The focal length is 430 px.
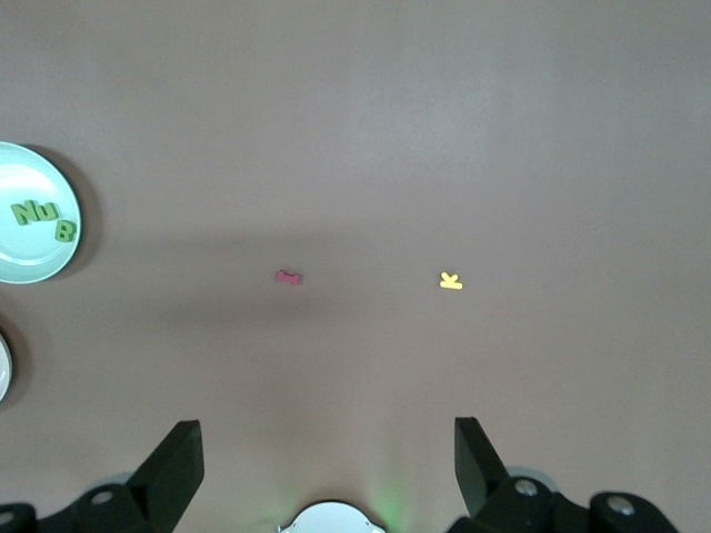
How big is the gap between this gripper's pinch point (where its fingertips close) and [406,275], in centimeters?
47.4

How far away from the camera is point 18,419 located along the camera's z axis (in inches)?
26.49

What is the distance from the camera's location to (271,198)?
0.606 meters

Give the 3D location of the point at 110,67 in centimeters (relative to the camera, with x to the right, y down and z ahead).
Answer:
(-33.3, -27.0, 57.1)

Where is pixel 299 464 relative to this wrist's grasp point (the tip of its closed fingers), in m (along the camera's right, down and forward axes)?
(-0.085, 0.261, 0.534)

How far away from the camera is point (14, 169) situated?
1.915ft

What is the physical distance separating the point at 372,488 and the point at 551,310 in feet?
1.330

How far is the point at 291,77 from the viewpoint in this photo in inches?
22.58

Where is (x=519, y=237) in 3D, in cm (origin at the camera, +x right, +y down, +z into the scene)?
(23.1, -4.5, 61.5)

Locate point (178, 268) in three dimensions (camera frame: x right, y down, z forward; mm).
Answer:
(-263, 0, 627)

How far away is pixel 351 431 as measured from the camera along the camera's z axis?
68.5 centimetres

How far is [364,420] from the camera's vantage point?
26.84 inches

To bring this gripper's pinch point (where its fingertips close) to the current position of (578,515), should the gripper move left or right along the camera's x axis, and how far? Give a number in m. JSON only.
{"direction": "right", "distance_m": 0.063}

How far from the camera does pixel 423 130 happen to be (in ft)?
1.925

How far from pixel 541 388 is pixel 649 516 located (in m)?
0.629

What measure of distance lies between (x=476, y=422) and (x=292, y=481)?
65.5 centimetres

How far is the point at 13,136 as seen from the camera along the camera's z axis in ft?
1.925

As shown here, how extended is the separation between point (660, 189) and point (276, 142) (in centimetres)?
54.4

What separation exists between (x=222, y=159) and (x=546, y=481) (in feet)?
2.346

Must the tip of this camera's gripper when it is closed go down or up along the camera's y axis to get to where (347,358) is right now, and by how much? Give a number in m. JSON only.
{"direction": "down", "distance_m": 0.077}

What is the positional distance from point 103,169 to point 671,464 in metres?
0.982

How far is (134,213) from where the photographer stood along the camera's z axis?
61.0 cm
